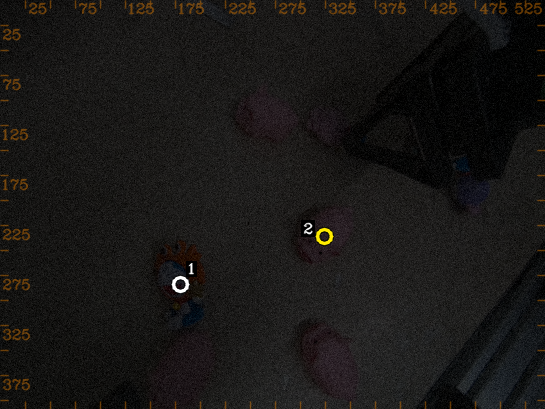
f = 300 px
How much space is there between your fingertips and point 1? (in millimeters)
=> 116 millimeters.
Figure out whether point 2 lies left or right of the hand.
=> Right.
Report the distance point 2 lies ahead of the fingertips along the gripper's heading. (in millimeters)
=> 130 millimeters.
